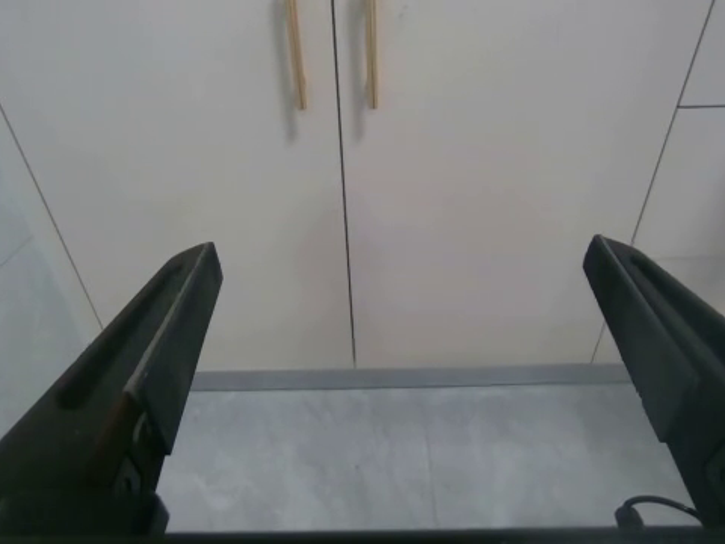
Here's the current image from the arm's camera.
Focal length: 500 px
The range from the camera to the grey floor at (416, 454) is 85.3 centimetres.
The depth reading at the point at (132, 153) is 61.9 centimetres.
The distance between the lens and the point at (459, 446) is 86.1 centimetres.
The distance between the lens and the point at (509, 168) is 63.6 centimetres.
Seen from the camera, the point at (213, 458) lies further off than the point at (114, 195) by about 20.2 centimetres.
